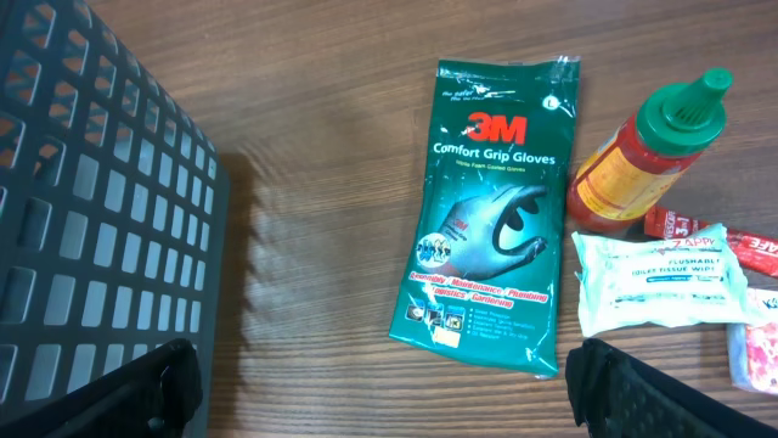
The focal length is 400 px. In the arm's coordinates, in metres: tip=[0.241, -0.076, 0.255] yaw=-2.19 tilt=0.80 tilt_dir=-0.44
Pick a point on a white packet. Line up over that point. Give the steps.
White packet: at (671, 284)
Going straight down, the gripper lands at: (442, 357)
Error right in the image ≈ 0.175 m
Error up in the image ≈ 0.054 m
Image right, in the arm's axes = (cos(yaw), sin(yaw)) = (cos(-2.19), sin(-2.19)) = (-0.580, -0.814)
Image up, in the arm's axes = (-sin(yaw), cos(yaw)) = (0.814, -0.580)
Move = error right × image right + error up × image up = 0.175 × (-0.580, -0.814) + 0.054 × (0.814, -0.580) = (-0.058, -0.174) m
New position = tip + move = (0.241, -0.076) + (-0.058, -0.174) = (0.183, -0.250) m
Length of the move = √((-0.058)² + (-0.174)²) = 0.183 m
Lined up already (within 0.02 m)? 0.183 ≥ 0.02, so no
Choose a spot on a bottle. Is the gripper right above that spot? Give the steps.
Bottle: at (625, 177)
Going straight down, the gripper lands at: (442, 357)
Error right in the image ≈ 0.130 m
Error up in the image ≈ 0.114 m
Image right, in the arm's axes = (cos(yaw), sin(yaw)) = (cos(-2.19), sin(-2.19)) = (-0.580, -0.814)
Image up, in the arm's axes = (-sin(yaw), cos(yaw)) = (0.814, -0.580)
Move = error right × image right + error up × image up = 0.130 × (-0.580, -0.814) + 0.114 × (0.814, -0.580) = (0.017, -0.172) m
New position = tip + move = (0.241, -0.076) + (0.017, -0.172) = (0.258, -0.248) m
Length of the move = √(0.017² + (-0.172)²) = 0.173 m
Lined up (within 0.02 m)? 0.173 ≥ 0.02, so no
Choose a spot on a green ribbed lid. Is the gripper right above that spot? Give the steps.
Green ribbed lid: at (682, 116)
Going straight down, the gripper lands at: (442, 357)
Error right in the image ≈ 0.140 m
Error up in the image ≈ 0.123 m
Image right, in the arm's axes = (cos(yaw), sin(yaw)) = (cos(-2.19), sin(-2.19)) = (-0.580, -0.814)
Image up, in the arm's axes = (-sin(yaw), cos(yaw)) = (0.814, -0.580)
Move = error right × image right + error up × image up = 0.140 × (-0.580, -0.814) + 0.123 × (0.814, -0.580) = (0.019, -0.185) m
New position = tip + move = (0.241, -0.076) + (0.019, -0.185) = (0.260, -0.261) m
Length of the move = √(0.019² + (-0.185)²) = 0.186 m
Lined up (within 0.02 m)? 0.186 ≥ 0.02, so no
